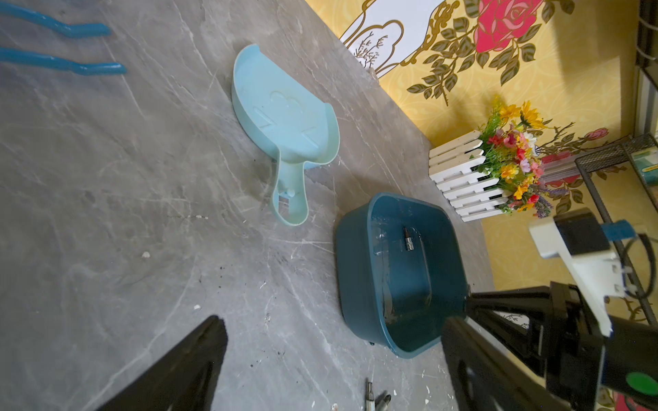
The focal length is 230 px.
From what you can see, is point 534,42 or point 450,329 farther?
point 534,42

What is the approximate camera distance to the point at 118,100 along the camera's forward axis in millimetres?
173

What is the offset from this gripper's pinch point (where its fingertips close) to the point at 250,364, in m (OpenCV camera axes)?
(-0.066, 0.077, 0.093)

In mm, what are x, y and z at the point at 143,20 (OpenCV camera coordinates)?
(-164, -146, 200)

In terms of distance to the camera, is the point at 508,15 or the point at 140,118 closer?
the point at 140,118

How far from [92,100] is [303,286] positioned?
0.726 feet

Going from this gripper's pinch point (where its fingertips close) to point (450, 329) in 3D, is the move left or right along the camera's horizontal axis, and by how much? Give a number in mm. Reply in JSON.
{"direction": "right", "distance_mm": 47}

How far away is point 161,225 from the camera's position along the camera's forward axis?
0.17 metres

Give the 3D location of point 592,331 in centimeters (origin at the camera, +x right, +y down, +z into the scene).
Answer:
(21.4, 10.1, 18.7)

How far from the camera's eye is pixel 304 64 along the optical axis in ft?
1.12

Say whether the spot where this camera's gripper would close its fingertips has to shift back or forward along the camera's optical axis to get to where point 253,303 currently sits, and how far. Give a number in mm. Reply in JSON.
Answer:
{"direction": "forward", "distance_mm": 107}

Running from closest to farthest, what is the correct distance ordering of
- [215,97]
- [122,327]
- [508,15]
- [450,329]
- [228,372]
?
[450,329] → [122,327] → [228,372] → [215,97] → [508,15]

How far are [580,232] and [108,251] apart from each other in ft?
1.20

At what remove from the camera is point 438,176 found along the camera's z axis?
1.852ft

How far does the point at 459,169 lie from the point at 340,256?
0.40m

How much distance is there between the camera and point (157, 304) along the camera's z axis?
6.24 inches

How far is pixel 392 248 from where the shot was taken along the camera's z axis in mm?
369

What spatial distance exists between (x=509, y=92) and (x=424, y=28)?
0.888 feet

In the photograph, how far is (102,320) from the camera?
139 millimetres

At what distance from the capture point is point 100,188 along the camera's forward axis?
153 millimetres

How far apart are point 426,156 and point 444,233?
0.791 feet

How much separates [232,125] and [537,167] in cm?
60.8

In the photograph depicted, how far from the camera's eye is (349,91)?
41.1 centimetres

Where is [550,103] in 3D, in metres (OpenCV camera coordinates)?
(0.535, -0.218, 0.558)

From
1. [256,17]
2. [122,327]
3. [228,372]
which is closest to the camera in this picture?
[122,327]

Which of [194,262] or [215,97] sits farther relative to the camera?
[215,97]

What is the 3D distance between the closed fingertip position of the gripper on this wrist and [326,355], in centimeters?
17.7
